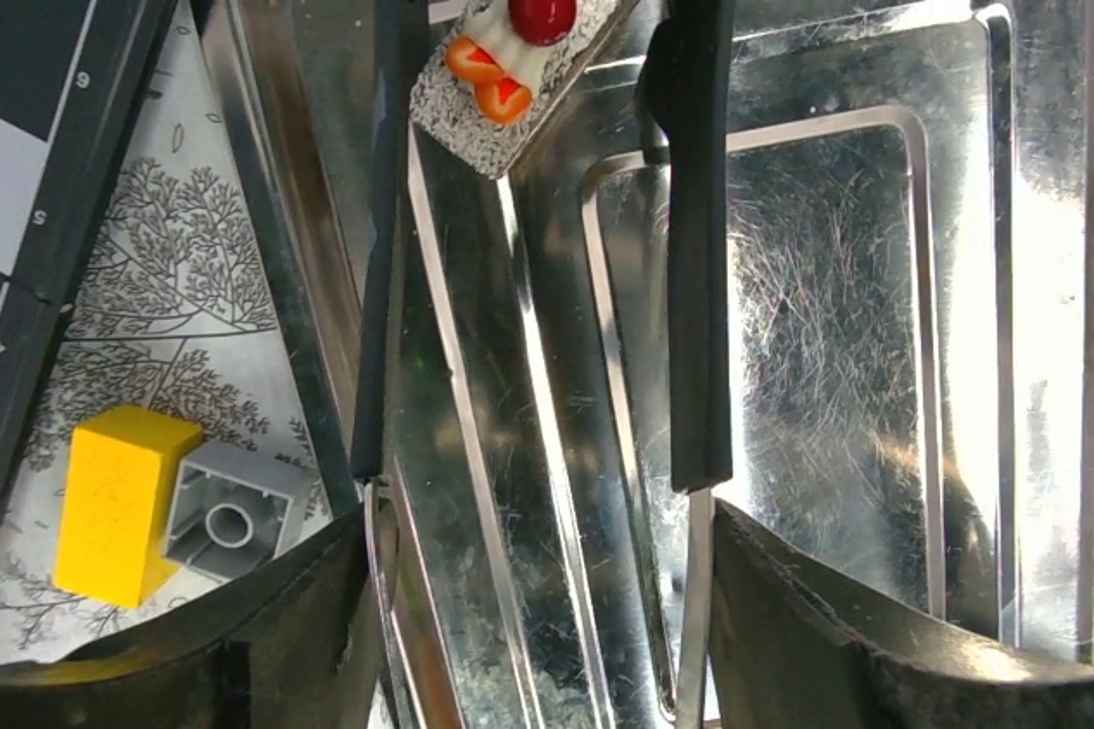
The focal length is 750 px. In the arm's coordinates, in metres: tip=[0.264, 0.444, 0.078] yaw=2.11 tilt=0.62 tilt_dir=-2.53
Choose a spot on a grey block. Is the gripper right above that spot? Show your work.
Grey block: at (223, 519)
Going straight down, the gripper lands at: (561, 428)
Gap right in the image ≈ -0.093 m
Gap up in the image ≈ -0.023 m
Image right, in the arm's axes = (cos(yaw), sin(yaw)) = (cos(2.11), sin(2.11)) = (-0.513, 0.858)
Image up, in the arm's axes = (-sin(yaw), cos(yaw)) = (-0.858, -0.513)
Move = gap right × image right + gap up × image up = -0.093 × (-0.513, 0.858) + (-0.023) × (-0.858, -0.513) = (0.067, -0.068) m
Goal = tip + move = (0.264, 0.444) + (0.067, -0.068) = (0.331, 0.376) m
Length of the move = √(0.067² + (-0.068)²) = 0.095 m
Lined up (within 0.02 m)? 0.095 ≥ 0.02, so no
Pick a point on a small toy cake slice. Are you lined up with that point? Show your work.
Small toy cake slice: at (502, 59)
Going straight down, the gripper lands at: (561, 428)
Gap right in the image ≈ -0.010 m
Gap up in the image ≈ 0.089 m
Image right, in the arm's axes = (cos(yaw), sin(yaw)) = (cos(2.11), sin(2.11)) = (-0.513, 0.858)
Image up, in the arm's axes = (-sin(yaw), cos(yaw)) = (-0.858, -0.513)
Move = gap right × image right + gap up × image up = -0.010 × (-0.513, 0.858) + 0.089 × (-0.858, -0.513) = (-0.071, -0.054) m
Goal = tip + move = (0.264, 0.444) + (-0.071, -0.054) = (0.193, 0.390) m
Length of the move = √((-0.071)² + (-0.054)²) = 0.089 m
Lined up (within 0.02 m)? 0.089 ≥ 0.02, so no
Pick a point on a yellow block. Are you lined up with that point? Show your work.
Yellow block: at (121, 501)
Going straight down, the gripper lands at: (561, 428)
Gap right in the image ≈ -0.116 m
Gap up in the image ≈ -0.015 m
Image right, in the arm's axes = (cos(yaw), sin(yaw)) = (cos(2.11), sin(2.11)) = (-0.513, 0.858)
Image up, in the arm's axes = (-sin(yaw), cos(yaw)) = (-0.858, -0.513)
Move = gap right × image right + gap up × image up = -0.116 × (-0.513, 0.858) + (-0.015) × (-0.858, -0.513) = (0.072, -0.092) m
Goal = tip + move = (0.264, 0.444) + (0.072, -0.092) = (0.336, 0.352) m
Length of the move = √(0.072² + (-0.092)²) = 0.117 m
Lined up (within 0.02 m)? 0.117 ≥ 0.02, so no
